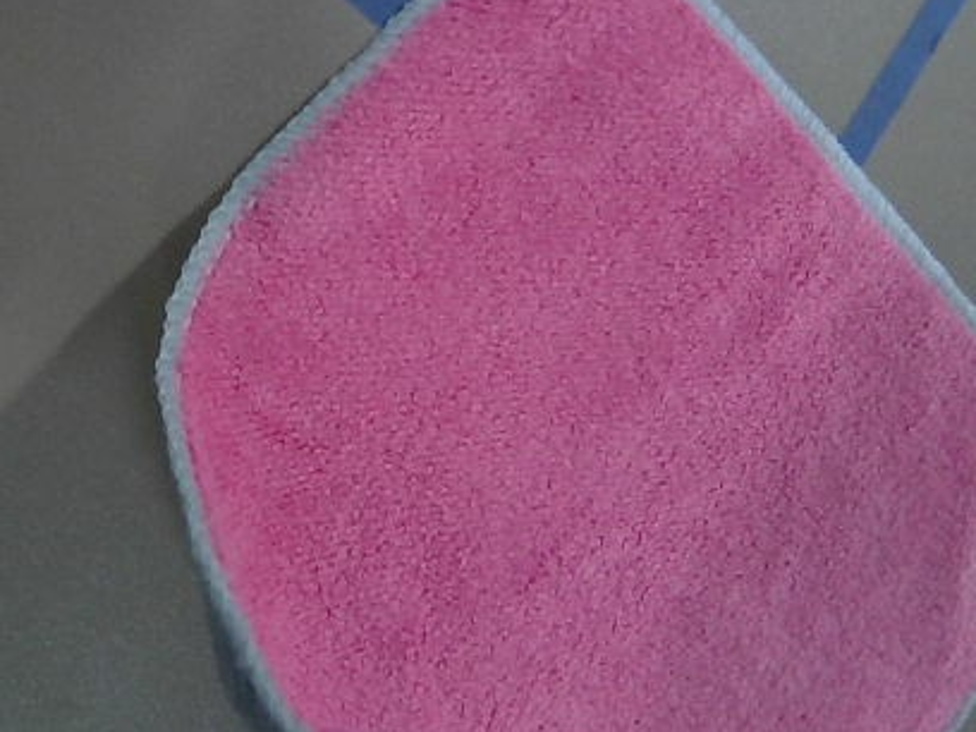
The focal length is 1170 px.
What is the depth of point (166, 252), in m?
0.226
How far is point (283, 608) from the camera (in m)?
0.235
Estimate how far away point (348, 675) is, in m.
0.240
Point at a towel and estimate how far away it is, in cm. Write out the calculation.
Position in the image: (625, 491)
Edge pixels: (268, 705), (884, 199)
Apparent span = √((884 − 268)² + (705 − 199)²) = 797 px
True span ≈ 17.9 cm
Distance = focal length × true span / apparent span = 1170 × 17.9 / 797 = 26.3 cm
